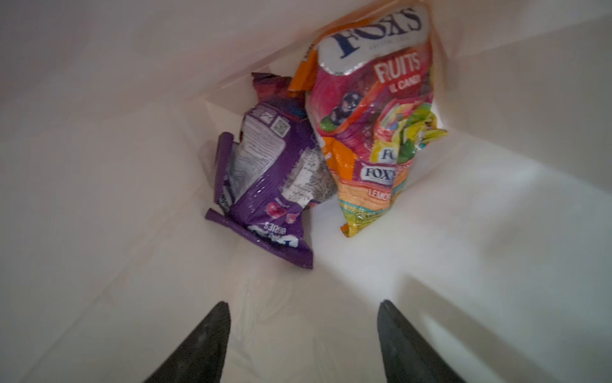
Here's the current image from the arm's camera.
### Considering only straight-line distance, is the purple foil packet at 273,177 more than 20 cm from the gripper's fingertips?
No.

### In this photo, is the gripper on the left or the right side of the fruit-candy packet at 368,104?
Left.

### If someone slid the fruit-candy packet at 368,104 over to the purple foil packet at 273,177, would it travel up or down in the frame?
Down.

